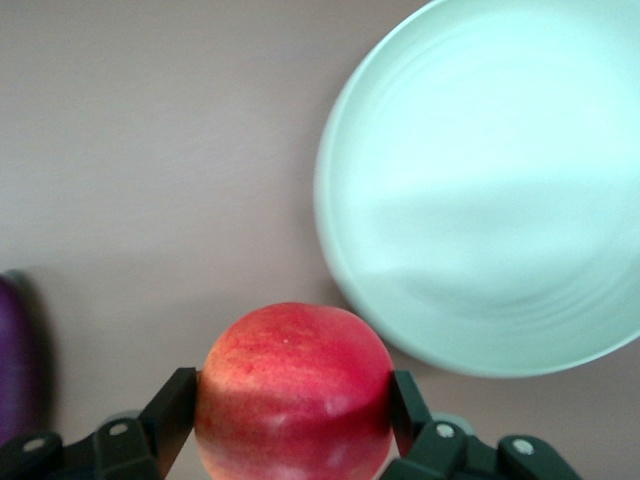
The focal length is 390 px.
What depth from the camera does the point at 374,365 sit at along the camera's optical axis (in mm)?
145

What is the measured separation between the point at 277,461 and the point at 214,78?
22.5cm

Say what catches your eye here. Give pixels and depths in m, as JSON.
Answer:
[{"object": "red apple", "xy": [294, 391], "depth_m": 0.130}]

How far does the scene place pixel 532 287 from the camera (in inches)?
9.73

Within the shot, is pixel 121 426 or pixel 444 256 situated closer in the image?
pixel 121 426

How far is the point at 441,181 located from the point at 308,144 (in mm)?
88

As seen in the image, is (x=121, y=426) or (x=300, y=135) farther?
(x=300, y=135)

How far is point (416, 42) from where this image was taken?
0.22 m

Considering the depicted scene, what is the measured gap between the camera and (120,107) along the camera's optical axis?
260 mm

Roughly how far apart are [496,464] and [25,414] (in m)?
0.32

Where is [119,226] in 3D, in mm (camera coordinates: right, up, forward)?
(-144, 11, 273)

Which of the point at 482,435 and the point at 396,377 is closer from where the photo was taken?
the point at 396,377

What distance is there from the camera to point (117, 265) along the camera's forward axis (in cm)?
27.8

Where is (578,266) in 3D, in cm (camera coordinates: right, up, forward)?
(16.2, -1.6, 24.3)

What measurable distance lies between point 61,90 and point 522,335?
0.35 meters

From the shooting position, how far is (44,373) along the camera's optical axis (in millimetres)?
298

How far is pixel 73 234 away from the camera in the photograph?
0.28 m

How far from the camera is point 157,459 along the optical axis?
0.380ft
